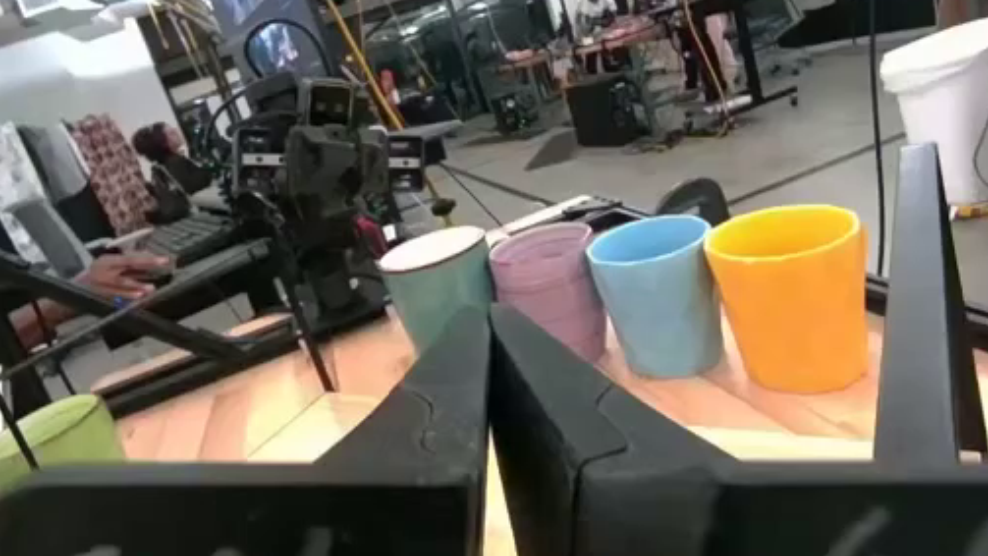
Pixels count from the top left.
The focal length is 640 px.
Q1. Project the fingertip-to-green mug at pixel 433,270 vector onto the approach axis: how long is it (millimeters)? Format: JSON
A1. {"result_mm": 368}

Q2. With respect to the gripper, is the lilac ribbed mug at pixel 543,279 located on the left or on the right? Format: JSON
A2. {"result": "right"}

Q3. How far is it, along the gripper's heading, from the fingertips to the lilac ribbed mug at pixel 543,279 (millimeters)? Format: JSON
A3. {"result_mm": 348}

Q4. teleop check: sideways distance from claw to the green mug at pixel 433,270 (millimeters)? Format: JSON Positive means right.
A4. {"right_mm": -11}

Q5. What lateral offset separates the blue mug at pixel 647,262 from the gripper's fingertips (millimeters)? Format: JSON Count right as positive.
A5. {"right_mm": 134}

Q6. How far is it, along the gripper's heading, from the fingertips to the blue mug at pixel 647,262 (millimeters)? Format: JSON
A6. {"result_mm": 299}

